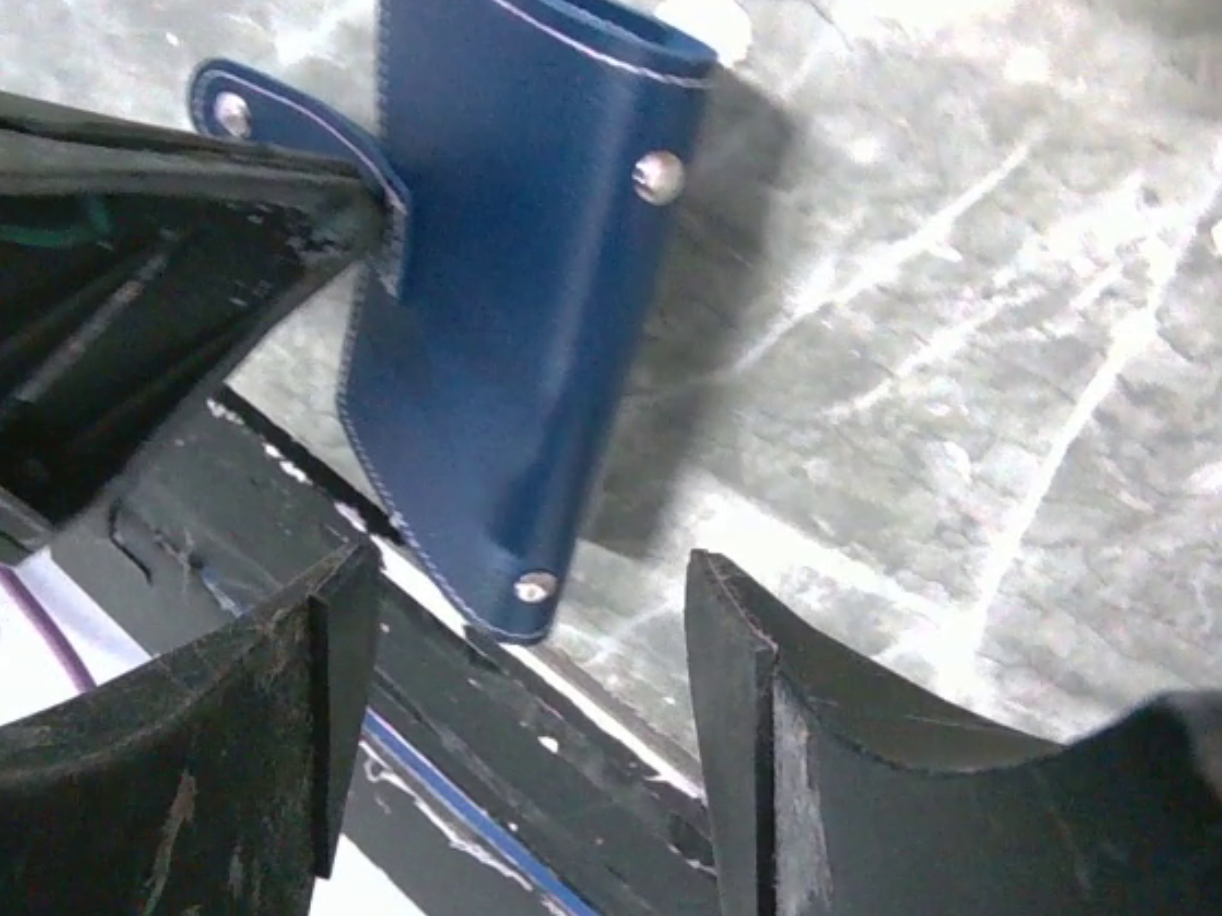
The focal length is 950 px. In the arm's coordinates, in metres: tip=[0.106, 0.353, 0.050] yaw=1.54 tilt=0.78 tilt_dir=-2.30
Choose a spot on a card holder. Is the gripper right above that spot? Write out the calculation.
Card holder: at (541, 88)
Where the gripper would land: (577, 546)
Offset right in the picture ≈ -0.003 m
Offset up in the picture ≈ 0.071 m
Picture right, in the arm's axes = (cos(yaw), sin(yaw)) = (cos(1.54), sin(1.54)) = (0.031, 1.000)
Picture up, in the arm's axes = (-sin(yaw), cos(yaw)) = (-1.000, 0.031)
Move = offset right * picture right + offset up * picture up = -0.003 * (0.031, 1.000) + 0.071 * (-1.000, 0.031) = (-0.071, -0.001) m
New position = tip + move = (0.106, 0.353) + (-0.071, -0.001) = (0.035, 0.352) m
Distance to move = sqrt((-0.071)^2 + (-0.001)^2) = 0.071 m
Lined up (within 0.02 m)? 0.071 >= 0.02, so no
